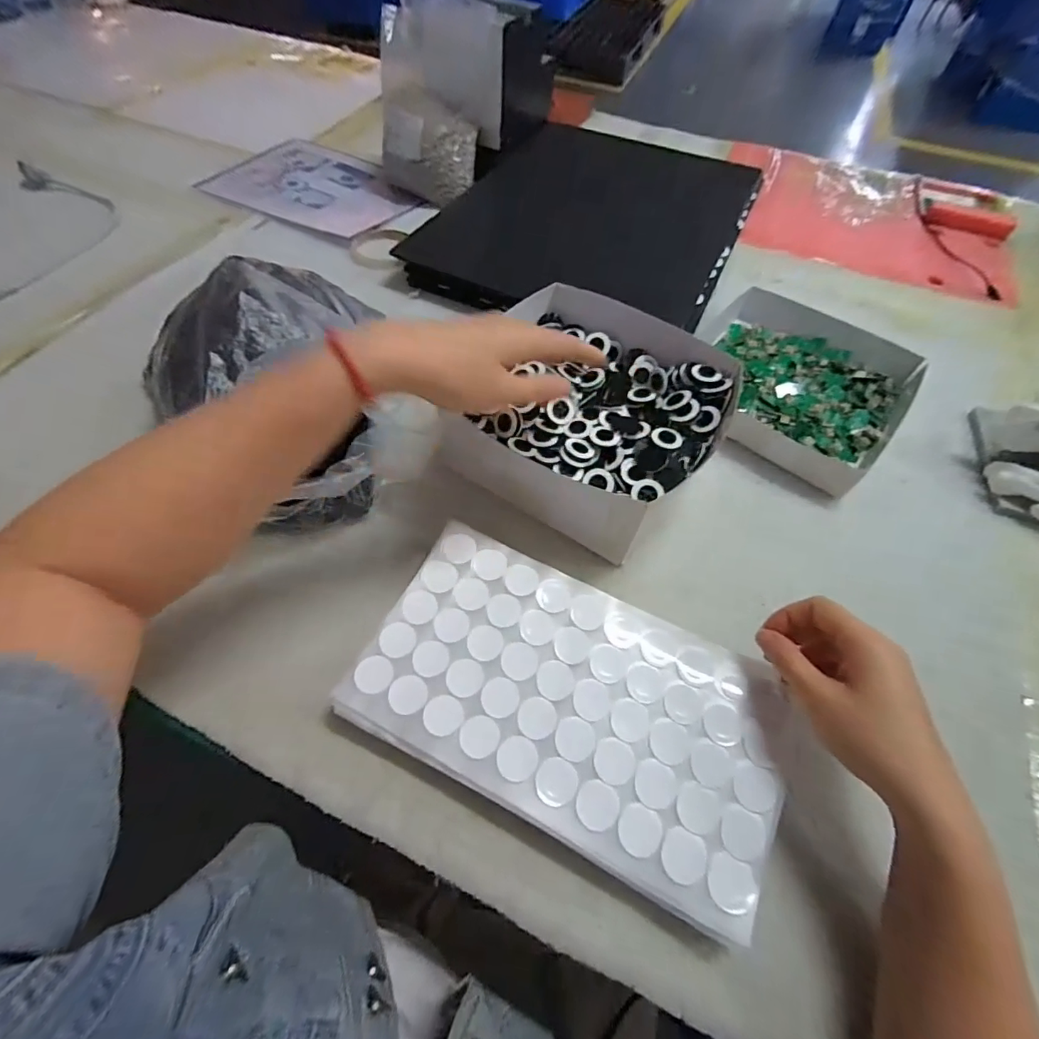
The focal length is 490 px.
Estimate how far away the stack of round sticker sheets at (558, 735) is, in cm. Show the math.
Edges: (397, 600), (777, 826)
Real size: about 31.8 cm
Size in the image = sqrt((777 - 397)^2 + (826 - 600)^2) = 442 px
Distance = focal length * real size / size in the image = 490 * 31.8 / 442 = 35.3 cm
